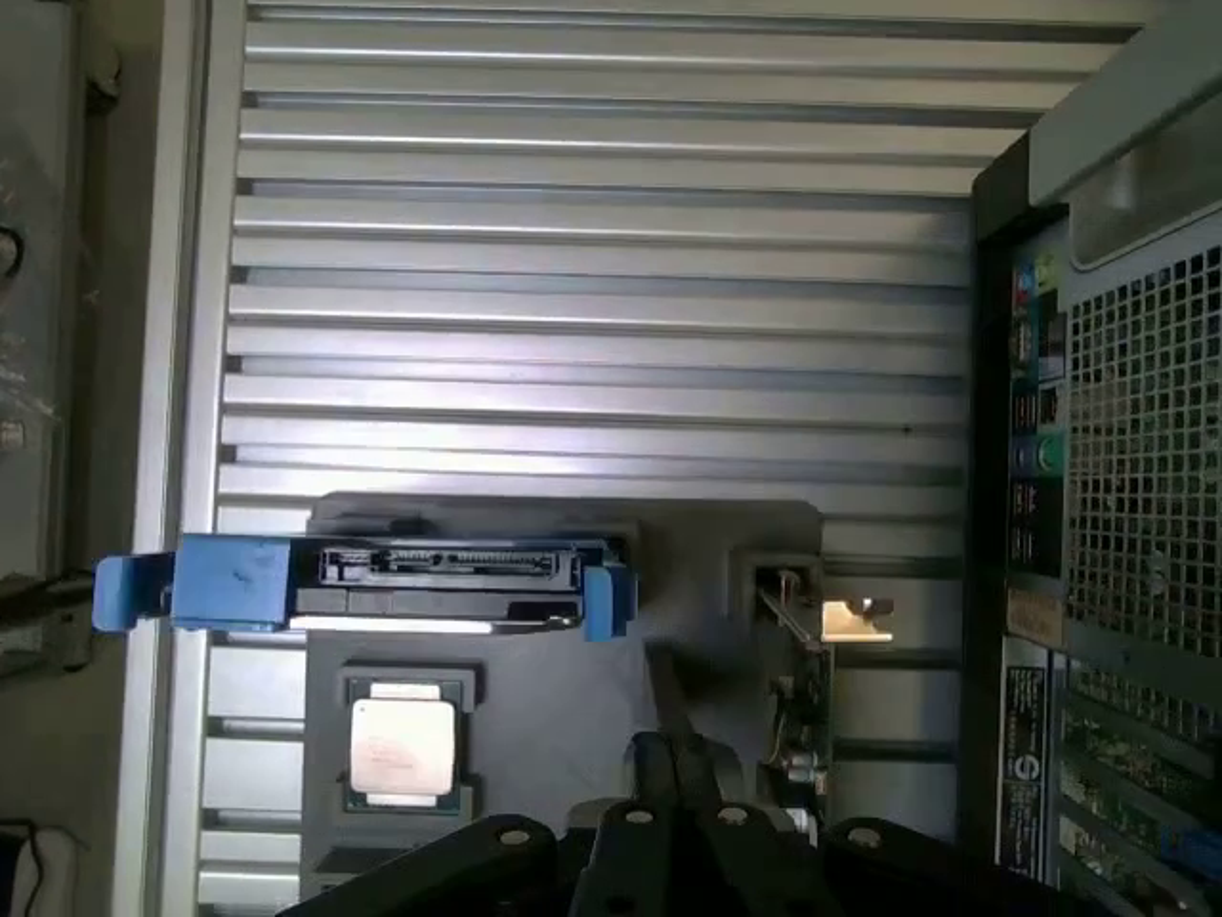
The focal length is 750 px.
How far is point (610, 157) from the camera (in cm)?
33.6
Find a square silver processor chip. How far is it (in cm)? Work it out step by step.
Location: (401, 755)
Edge pixels: (350, 747), (455, 747)
Size in pixels = 455 − 350 = 105 px
Physical size ≈ 4.3 cm
Depth = focal length × physical size / size in pixels = 750 × 4.3 / 105 = 30.7 cm
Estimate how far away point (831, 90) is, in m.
0.334
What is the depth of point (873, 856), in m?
0.096
